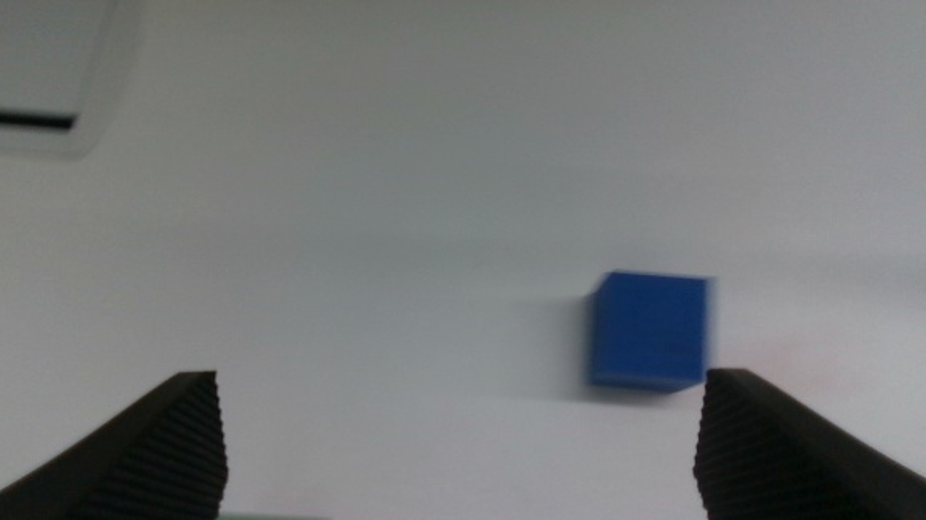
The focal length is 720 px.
How far off is the blue cube at pixel (648, 315) from the hand's fingertips? -> About 25.2 centimetres
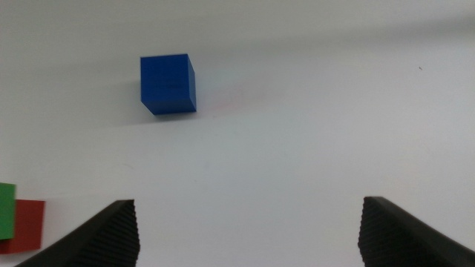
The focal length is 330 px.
How far off is the small matte red cube at pixel (25, 242) from the hand's fingertips? -> About 31.5 centimetres
